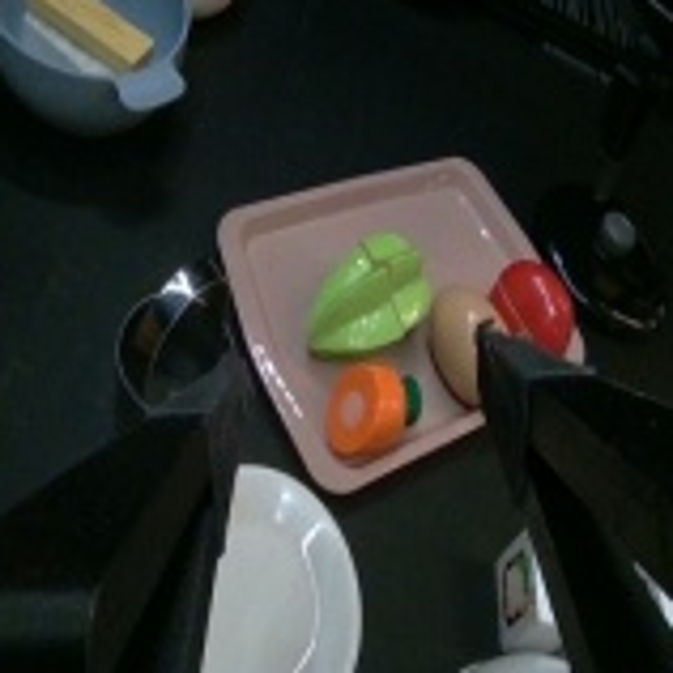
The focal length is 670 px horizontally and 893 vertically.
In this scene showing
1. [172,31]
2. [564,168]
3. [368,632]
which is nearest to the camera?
[368,632]

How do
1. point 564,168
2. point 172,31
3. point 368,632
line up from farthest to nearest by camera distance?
point 564,168
point 172,31
point 368,632

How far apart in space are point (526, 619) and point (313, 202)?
0.247m

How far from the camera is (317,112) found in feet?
1.747

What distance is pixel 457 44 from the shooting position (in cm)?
64.0

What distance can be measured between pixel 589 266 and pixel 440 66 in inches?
7.94

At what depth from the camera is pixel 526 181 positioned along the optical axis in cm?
57.3

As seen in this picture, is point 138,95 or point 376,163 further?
point 376,163

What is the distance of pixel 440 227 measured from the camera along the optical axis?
0.511 metres

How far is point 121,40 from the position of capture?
1.475ft

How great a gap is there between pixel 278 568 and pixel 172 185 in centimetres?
21.4

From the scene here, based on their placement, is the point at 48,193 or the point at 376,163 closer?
the point at 48,193

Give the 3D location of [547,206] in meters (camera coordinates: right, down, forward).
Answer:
(0.177, -0.082, 0.553)

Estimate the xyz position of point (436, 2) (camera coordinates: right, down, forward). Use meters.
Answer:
(0.102, -0.255, 0.660)

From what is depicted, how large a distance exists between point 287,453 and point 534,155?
1.125 ft

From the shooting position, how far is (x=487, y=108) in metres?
0.607

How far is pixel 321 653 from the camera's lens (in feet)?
1.068

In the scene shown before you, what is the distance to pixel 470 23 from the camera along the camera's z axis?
66.5 cm

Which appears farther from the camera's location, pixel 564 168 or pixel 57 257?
pixel 564 168

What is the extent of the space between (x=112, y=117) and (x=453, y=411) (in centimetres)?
25.6

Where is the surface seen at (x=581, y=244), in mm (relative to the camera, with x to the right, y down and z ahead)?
(200, -56, 536)

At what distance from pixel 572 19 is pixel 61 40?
0.524 metres

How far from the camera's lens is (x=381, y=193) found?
19.78 inches
